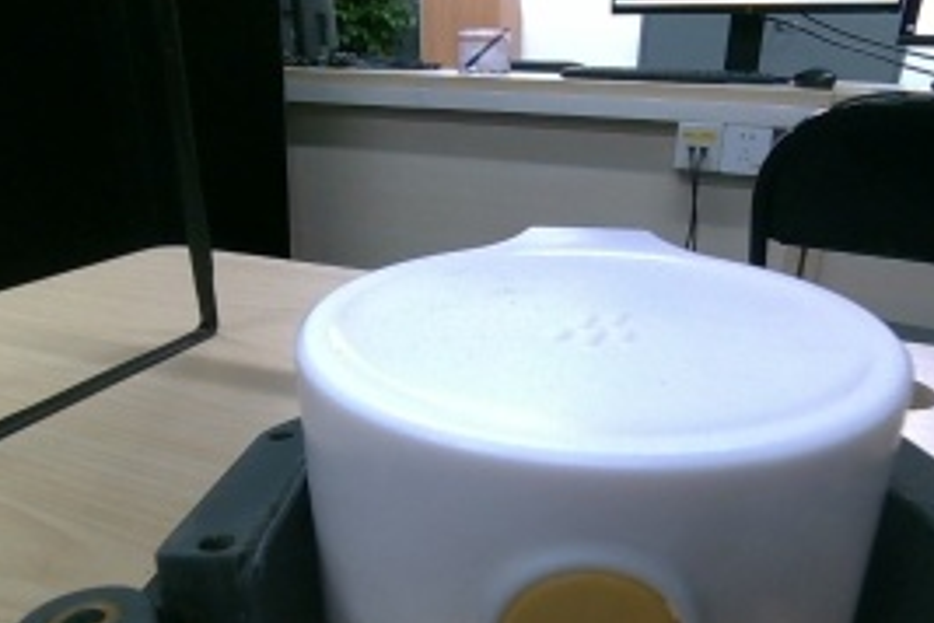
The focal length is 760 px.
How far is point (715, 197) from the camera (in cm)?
142.5
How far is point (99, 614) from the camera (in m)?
0.065
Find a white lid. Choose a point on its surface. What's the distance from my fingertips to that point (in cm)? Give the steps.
Where the fingertips would meet: at (564, 457), depth ≈ 11.2 cm
White lid: at (603, 453), depth ≈ 5.7 cm
Forward = object depth − fingertip depth = 5.7 − 11.2 = -5.5 cm
Right of the fingertips ≈ -0.1 cm
Down from the fingertips ≈ -0.4 cm
Total distance = √(forward² + right² + down²) = √((-5.5)² + (-0.1)² + (-0.4)²) = 5.5 cm
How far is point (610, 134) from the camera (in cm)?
144.8
